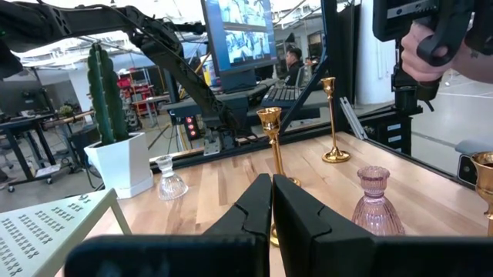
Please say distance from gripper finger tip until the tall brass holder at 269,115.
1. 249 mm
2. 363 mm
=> 1. 249 mm
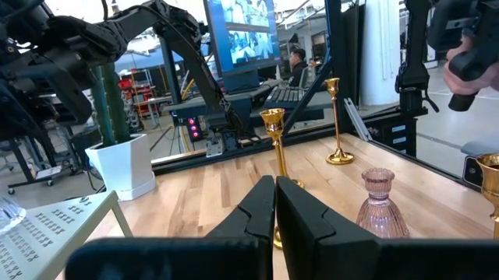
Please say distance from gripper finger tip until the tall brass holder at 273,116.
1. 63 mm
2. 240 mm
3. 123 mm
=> 2. 240 mm
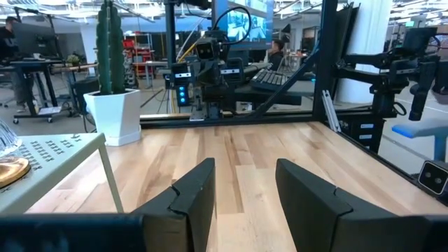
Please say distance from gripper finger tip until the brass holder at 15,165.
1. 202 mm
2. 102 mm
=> 1. 202 mm
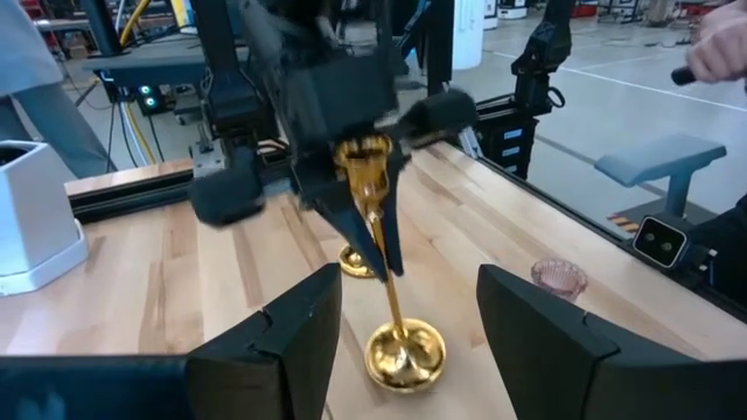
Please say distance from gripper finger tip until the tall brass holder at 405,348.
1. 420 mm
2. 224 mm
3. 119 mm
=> 2. 224 mm
